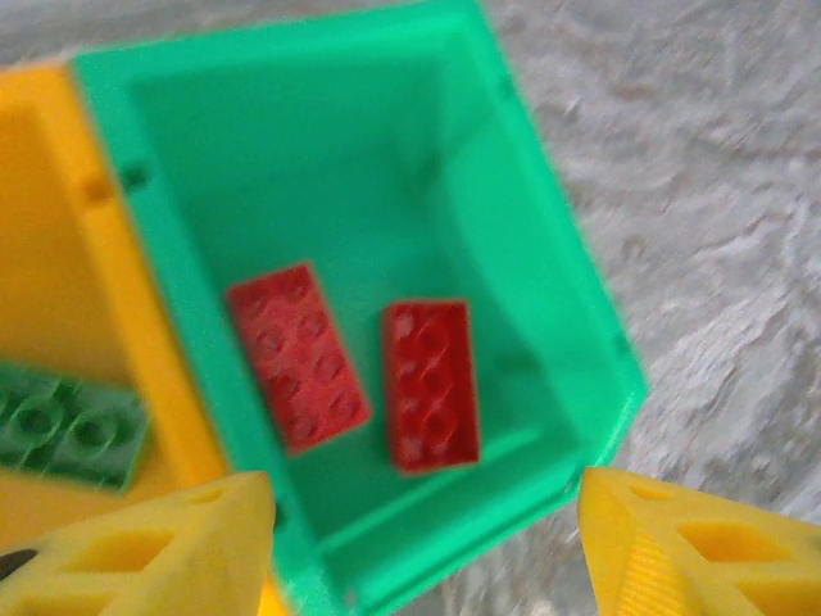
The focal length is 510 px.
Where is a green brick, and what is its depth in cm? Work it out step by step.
Pixel: (71, 424)
Edges: (58, 476), (77, 380)
Apparent size = sqrt((77 - 58)^2 + (476 - 380)^2) = 98 px
Physical size ≈ 3.0 cm
Distance from the camera = focal length * physical size / apparent size = 510 * 3.0 / 98 = 15.6 cm
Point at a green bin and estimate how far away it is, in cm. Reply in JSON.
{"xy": [565, 295], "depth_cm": 16.4}
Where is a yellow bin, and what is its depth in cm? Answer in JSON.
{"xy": [51, 231], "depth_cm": 17.7}
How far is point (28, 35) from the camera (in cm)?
19.3
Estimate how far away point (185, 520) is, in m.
0.071
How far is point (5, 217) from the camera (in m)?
0.159
